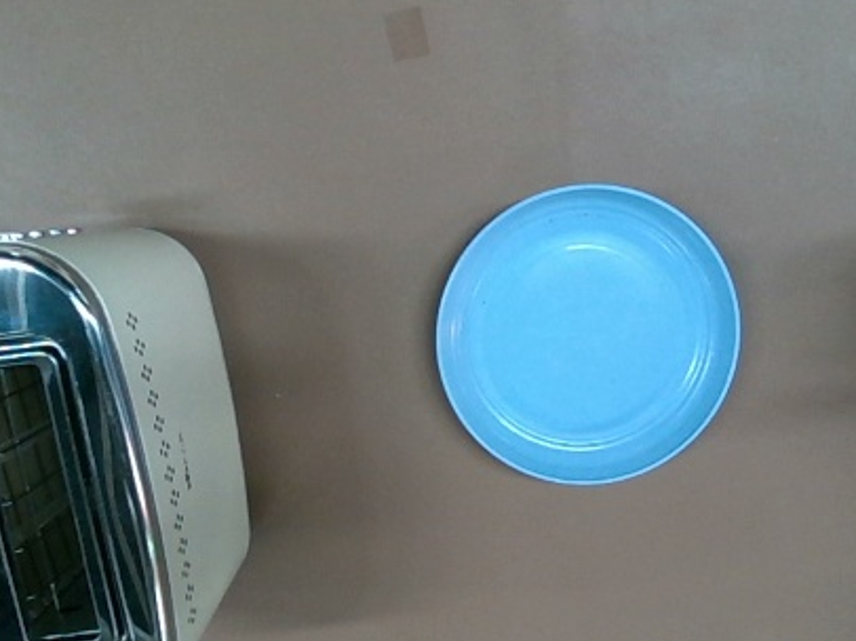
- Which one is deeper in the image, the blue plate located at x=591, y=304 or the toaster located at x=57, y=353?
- The blue plate
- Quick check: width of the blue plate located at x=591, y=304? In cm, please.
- 20.0 cm
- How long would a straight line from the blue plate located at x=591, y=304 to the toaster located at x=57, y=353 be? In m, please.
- 0.323 m
